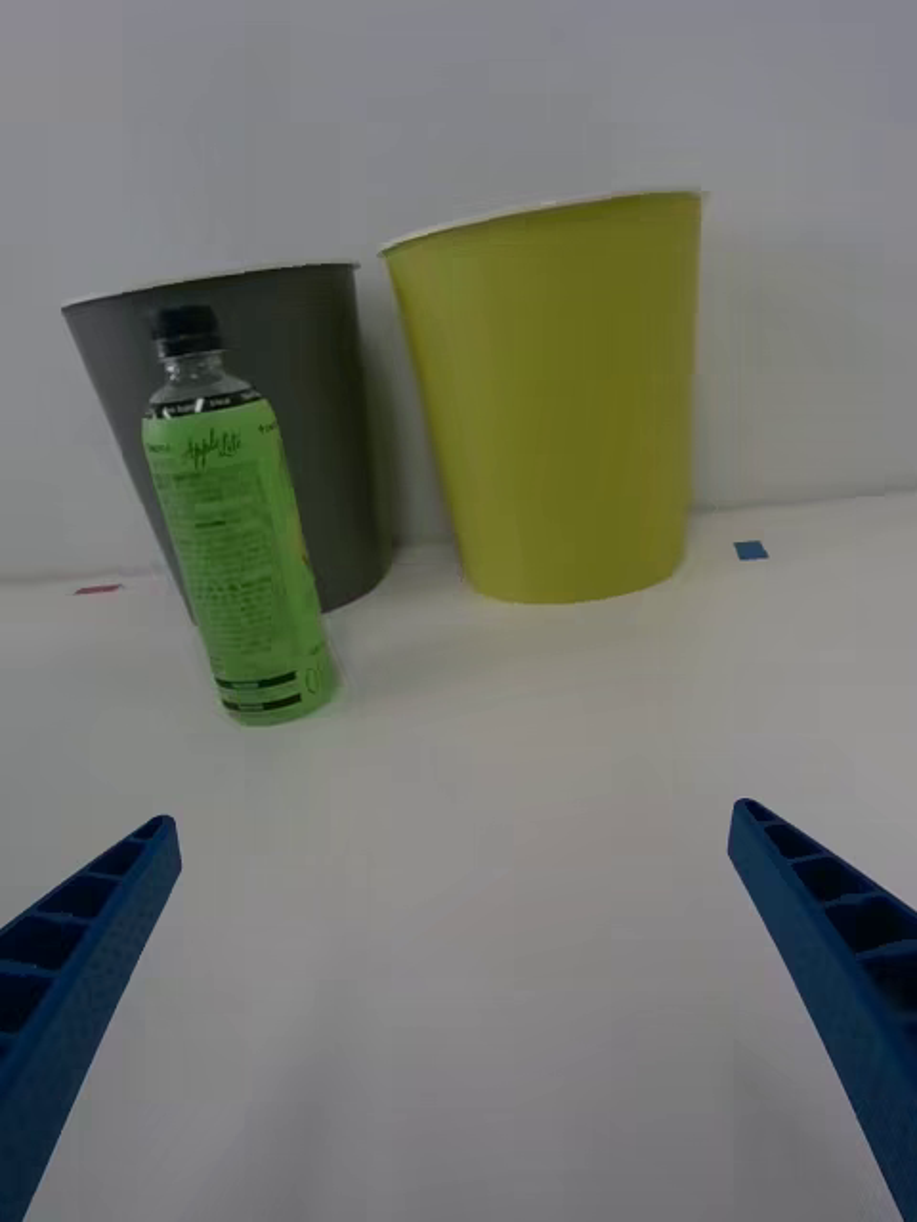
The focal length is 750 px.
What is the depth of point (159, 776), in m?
0.364
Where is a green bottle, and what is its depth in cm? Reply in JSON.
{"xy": [218, 464], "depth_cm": 34.0}
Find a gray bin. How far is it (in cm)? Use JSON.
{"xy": [304, 340], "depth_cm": 46.8}
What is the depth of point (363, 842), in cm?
29.4
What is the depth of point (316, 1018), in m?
0.221
